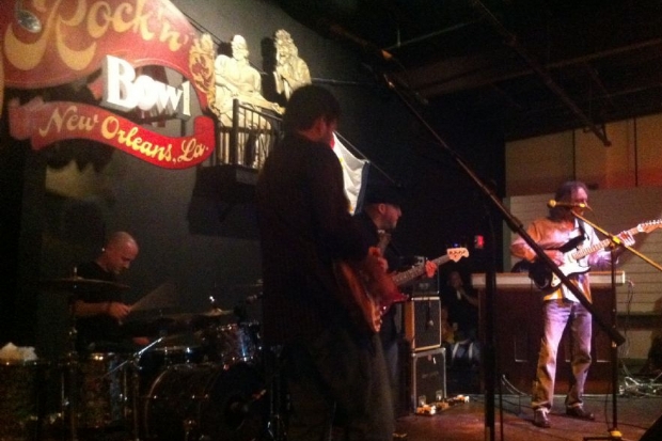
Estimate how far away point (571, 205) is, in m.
4.90
